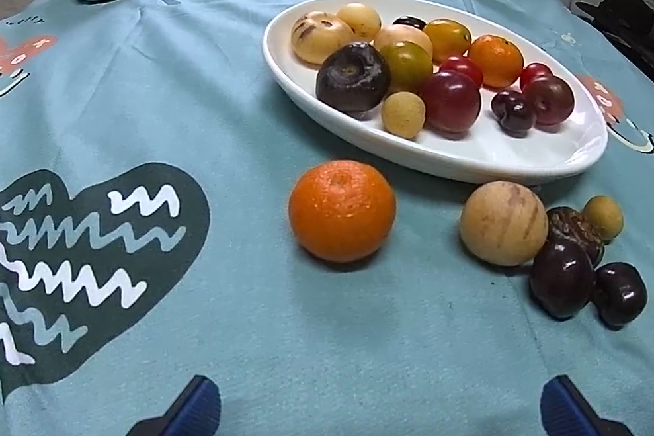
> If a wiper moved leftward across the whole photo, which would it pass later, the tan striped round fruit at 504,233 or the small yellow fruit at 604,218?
the tan striped round fruit
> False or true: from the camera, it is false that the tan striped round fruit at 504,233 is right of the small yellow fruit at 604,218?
true
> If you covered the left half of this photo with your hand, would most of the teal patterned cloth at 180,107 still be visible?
no
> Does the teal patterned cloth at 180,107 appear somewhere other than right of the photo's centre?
yes
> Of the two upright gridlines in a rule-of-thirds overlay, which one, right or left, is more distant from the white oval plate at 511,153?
left
